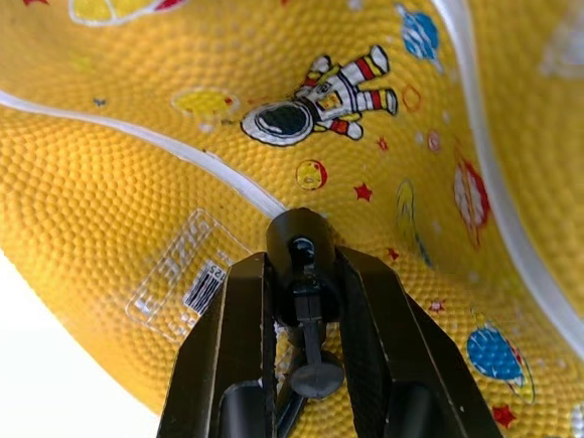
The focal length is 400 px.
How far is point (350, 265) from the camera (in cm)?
8.7
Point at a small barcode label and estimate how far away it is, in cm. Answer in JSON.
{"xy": [211, 276], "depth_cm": 10.5}
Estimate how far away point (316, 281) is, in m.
0.09
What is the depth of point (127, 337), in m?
0.10
